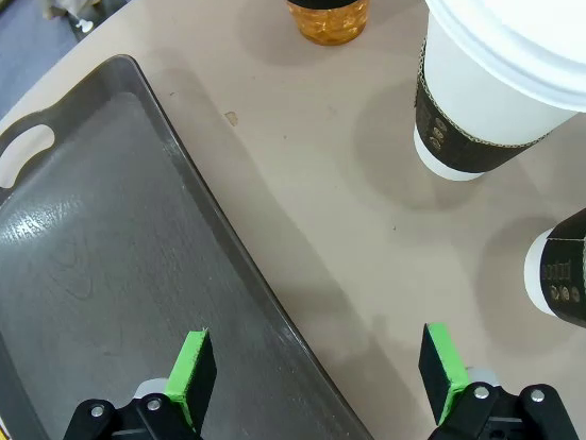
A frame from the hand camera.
- Next: depth of point (160, 187) minus depth of the white cup near (511, 63). Tell me briefly.
- Approximately 7.3 inches.
- Determine the distance from the white cup near (511, 63) to point (532, 292). Tell me briefly.
- Somewhere around 7.0 inches.
- How far off is point (20, 88) from whoever took this picture? Tell me briefly.
- Close to 58.0 inches.
- please estimate depth for point (582, 426)
Tell me briefly.
- Maybe 7.7 inches.
- Quick one: depth of point (561, 309)? Tell me briefly.
- 6.8 inches.
